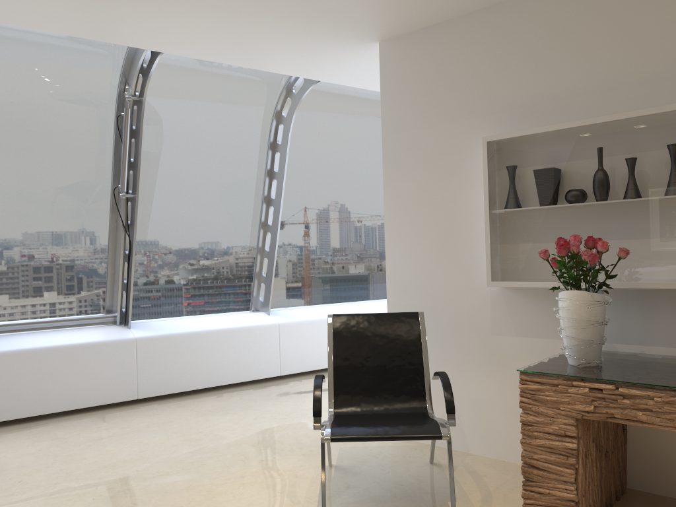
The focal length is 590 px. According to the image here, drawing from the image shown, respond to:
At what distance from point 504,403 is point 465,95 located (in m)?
2.01

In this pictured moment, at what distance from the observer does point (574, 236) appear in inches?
115

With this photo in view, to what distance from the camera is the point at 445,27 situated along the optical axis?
3.95 metres

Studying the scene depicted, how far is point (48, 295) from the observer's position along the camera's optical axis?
546cm

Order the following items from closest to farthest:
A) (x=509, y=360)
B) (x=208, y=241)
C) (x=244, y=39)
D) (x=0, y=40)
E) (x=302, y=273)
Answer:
(x=509, y=360) → (x=244, y=39) → (x=0, y=40) → (x=208, y=241) → (x=302, y=273)

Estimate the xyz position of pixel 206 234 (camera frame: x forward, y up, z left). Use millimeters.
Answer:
(6205, 199, 1396)

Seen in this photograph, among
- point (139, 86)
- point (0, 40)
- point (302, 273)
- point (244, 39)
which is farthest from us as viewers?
point (302, 273)

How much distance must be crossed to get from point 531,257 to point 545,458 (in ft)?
3.80

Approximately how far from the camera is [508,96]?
3.66 meters

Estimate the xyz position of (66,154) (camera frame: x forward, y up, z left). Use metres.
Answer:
(5.23, 0.89, 2.43)

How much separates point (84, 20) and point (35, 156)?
1777 mm

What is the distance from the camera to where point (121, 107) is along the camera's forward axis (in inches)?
210

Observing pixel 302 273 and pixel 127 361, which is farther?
pixel 302 273

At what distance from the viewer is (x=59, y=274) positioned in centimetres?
547

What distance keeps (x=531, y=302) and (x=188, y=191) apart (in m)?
3.73

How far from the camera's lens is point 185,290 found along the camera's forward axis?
623 centimetres

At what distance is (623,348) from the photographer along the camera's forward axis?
128 inches

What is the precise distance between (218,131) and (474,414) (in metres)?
3.79

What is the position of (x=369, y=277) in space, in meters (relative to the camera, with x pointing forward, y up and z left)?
(7.69, -0.32, -0.41)

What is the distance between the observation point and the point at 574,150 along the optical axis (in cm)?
324

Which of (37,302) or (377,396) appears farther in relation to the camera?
(37,302)

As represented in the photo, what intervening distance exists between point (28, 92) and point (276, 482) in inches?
150

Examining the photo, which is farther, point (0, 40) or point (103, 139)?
point (103, 139)
